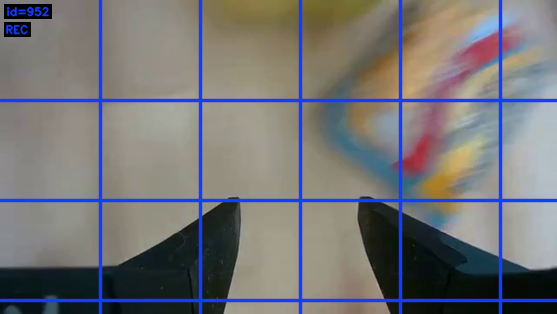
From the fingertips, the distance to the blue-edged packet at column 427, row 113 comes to fifteen centimetres.
